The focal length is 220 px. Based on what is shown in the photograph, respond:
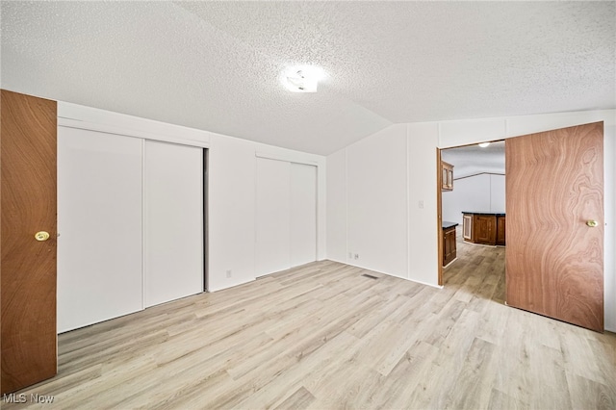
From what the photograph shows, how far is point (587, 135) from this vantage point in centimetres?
225

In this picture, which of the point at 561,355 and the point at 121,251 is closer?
the point at 561,355

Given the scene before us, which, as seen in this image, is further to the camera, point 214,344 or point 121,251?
point 121,251

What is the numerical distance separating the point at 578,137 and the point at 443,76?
64.7 inches

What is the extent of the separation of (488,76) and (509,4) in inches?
34.1

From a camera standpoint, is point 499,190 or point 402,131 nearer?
point 402,131

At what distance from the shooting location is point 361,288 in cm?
333

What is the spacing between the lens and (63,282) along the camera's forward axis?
2203 mm

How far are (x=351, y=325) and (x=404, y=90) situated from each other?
2.61m

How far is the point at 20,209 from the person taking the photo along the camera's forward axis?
5.03 feet

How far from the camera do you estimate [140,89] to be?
2.16 meters

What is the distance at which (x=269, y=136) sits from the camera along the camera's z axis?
357 centimetres

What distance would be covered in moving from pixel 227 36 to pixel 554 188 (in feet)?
11.8

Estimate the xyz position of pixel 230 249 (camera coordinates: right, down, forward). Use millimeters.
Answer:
(-1188, 686, 3389)

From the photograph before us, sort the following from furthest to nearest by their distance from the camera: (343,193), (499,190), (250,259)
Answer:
(499,190), (343,193), (250,259)

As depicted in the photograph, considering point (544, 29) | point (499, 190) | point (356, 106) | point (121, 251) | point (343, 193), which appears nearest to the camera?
point (544, 29)

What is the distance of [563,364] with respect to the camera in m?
1.77

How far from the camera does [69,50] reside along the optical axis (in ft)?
5.39

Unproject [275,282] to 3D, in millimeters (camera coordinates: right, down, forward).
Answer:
(-522, 1256, 3580)

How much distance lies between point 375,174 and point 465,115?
1548 millimetres

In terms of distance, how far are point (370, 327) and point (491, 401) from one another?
1022 mm

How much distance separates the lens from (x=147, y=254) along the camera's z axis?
2.72 meters

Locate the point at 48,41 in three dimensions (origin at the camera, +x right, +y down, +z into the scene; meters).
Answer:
(-1.82, -1.15, 1.55)
